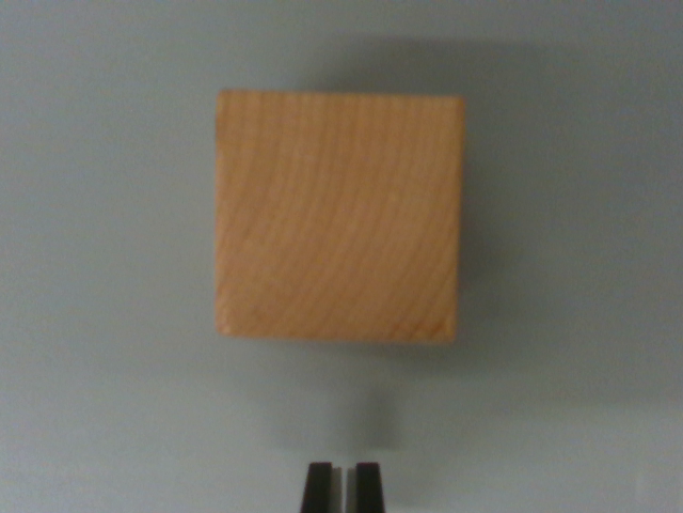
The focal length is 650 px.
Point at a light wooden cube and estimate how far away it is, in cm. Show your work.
Pixel: (337, 186)
Edges: (334, 339), (341, 94)
Size in pixels = sqrt((341 - 334)^2 + (339 - 94)^2) = 245 px
Physical size ≈ 4.3 cm
Distance from the camera = focal length * physical size / size in pixels = 650 * 4.3 / 245 = 11.4 cm
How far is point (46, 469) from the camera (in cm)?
16.4
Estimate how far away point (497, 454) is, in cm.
16.4
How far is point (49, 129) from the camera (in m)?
0.16
